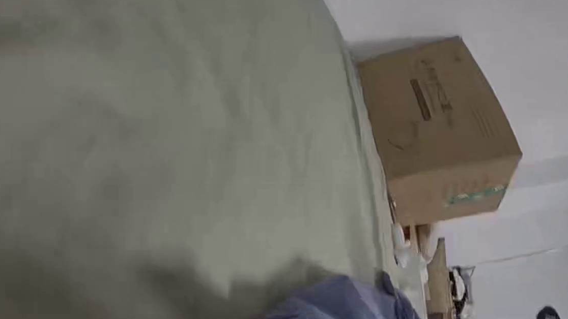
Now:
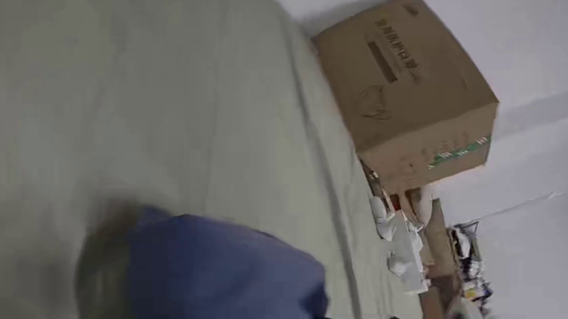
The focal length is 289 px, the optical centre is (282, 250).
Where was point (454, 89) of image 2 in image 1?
[483, 136]
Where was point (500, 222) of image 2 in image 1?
[497, 270]
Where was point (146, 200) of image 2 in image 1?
moved
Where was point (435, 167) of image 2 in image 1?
[450, 206]
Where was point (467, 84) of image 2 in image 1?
[496, 134]
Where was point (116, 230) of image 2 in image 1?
moved
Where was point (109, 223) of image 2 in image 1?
moved
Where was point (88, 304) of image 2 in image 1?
moved
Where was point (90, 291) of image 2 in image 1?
moved
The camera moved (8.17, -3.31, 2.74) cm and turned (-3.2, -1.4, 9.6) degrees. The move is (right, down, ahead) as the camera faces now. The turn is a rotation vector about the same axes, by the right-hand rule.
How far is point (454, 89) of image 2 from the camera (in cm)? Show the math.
Match in image 1: (483, 136)
Lens distortion: too large to triangulate
Depth by eye ~ 68.1 cm
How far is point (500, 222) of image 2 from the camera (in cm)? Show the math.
Match in image 1: (497, 270)
Lens distortion: too large to triangulate
Depth by eye ~ 246.2 cm
